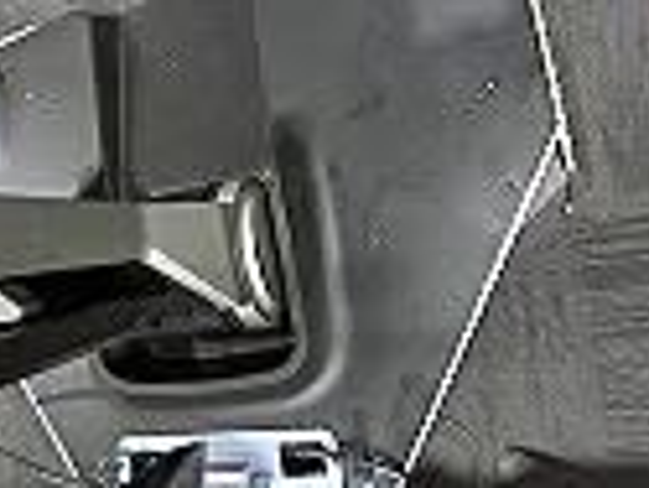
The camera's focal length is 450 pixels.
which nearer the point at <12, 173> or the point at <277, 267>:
the point at <277, 267>
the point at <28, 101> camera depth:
487 mm
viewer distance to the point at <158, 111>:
483 mm
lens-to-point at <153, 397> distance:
430 mm
